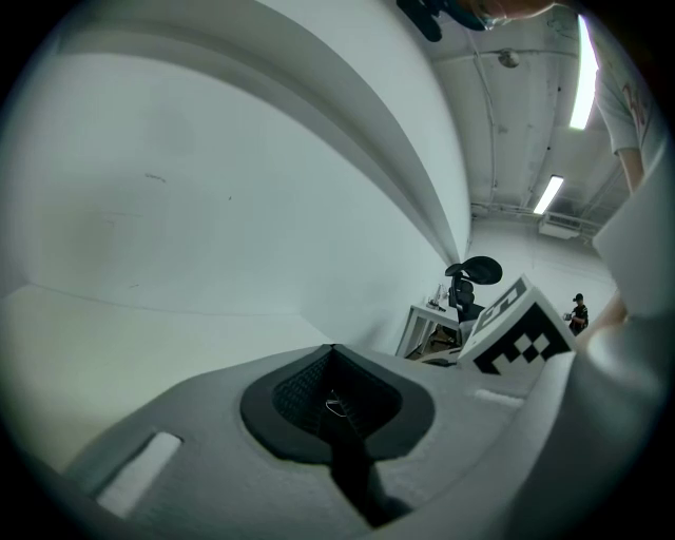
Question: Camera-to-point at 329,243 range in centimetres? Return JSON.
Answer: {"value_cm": 46.2}

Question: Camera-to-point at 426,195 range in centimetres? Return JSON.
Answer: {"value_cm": 68.5}

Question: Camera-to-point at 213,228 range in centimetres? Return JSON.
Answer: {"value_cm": 25.5}

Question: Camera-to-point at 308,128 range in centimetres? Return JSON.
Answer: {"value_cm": 31.9}

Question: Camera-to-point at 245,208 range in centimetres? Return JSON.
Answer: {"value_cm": 28.6}

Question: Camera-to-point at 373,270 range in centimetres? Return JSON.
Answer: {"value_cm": 65.1}

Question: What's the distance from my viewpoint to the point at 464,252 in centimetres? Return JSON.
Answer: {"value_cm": 210.7}

